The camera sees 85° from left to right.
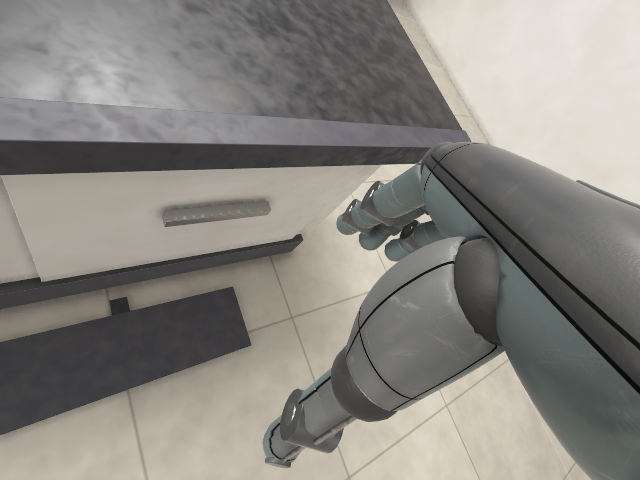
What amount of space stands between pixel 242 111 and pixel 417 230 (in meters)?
0.44

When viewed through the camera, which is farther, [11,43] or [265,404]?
[265,404]

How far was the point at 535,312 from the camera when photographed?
6.5 centimetres

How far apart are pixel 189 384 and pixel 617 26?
3.27m

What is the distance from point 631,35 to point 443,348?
324.7 cm

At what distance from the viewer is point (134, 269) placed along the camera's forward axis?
105.7cm

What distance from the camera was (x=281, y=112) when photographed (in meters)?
0.61

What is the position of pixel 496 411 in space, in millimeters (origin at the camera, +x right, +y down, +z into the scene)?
(881, 856, 1727)

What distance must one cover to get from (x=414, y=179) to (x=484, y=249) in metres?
0.07

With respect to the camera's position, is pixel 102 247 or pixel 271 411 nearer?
pixel 102 247

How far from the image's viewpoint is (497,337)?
82 millimetres

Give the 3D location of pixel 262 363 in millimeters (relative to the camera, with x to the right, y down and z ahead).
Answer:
(-209, 449, 1257)

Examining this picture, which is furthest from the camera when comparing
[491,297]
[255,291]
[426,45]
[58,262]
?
[426,45]

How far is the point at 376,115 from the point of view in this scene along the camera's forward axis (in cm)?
75.6

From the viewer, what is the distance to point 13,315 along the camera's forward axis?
3.189 ft

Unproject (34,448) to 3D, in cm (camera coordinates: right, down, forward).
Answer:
(-72.7, 53.1, 88.1)

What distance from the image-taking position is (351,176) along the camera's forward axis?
1.05 m

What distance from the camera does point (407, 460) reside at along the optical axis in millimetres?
1375

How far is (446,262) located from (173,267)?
119.2cm

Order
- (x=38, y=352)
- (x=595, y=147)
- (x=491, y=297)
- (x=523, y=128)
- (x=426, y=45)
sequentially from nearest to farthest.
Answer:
1. (x=491, y=297)
2. (x=38, y=352)
3. (x=595, y=147)
4. (x=523, y=128)
5. (x=426, y=45)

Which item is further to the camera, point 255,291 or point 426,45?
point 426,45

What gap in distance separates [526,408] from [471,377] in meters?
0.41

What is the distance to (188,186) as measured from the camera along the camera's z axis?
2.523 ft
